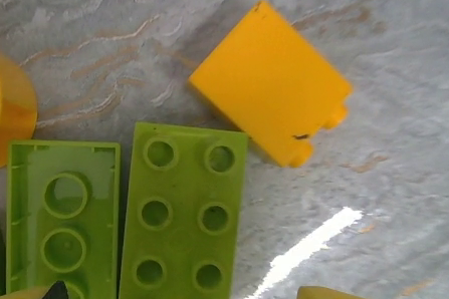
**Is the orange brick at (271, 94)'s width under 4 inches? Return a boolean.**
true

